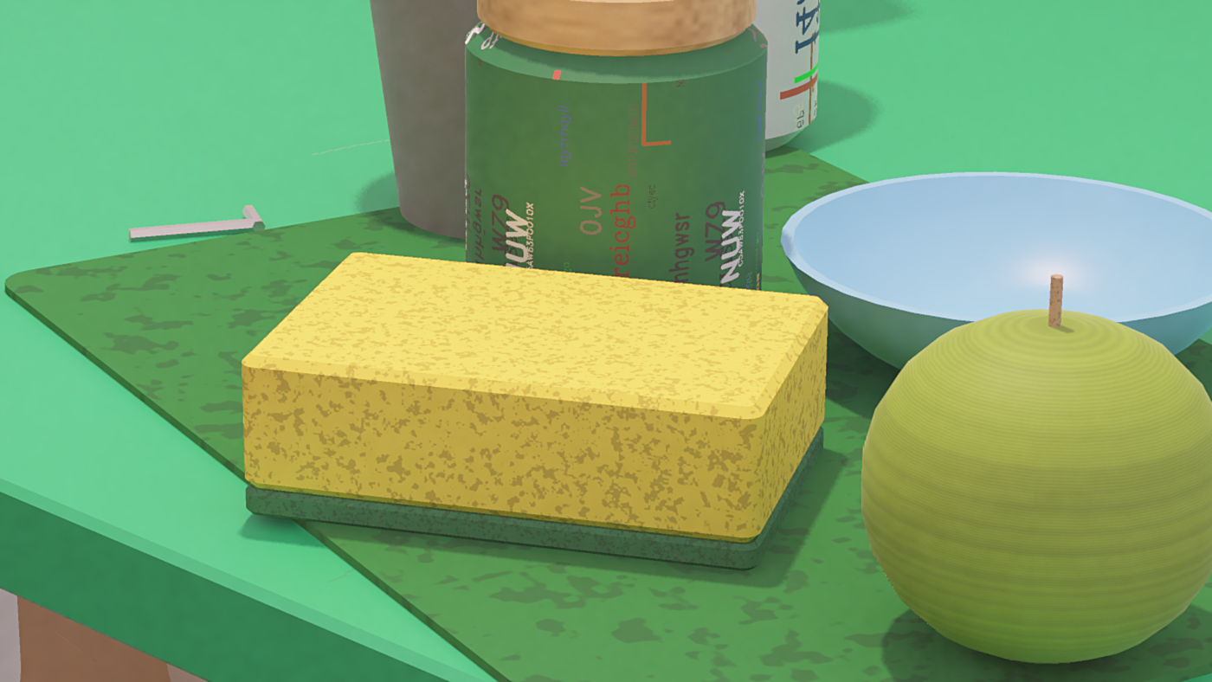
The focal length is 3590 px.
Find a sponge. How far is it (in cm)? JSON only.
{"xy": [538, 409], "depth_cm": 75.0}
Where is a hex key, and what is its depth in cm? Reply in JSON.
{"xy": [200, 228], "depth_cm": 95.8}
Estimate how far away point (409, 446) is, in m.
0.76
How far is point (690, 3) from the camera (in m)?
0.81
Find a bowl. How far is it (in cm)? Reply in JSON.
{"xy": [1001, 256], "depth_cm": 90.6}
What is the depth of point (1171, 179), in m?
1.01
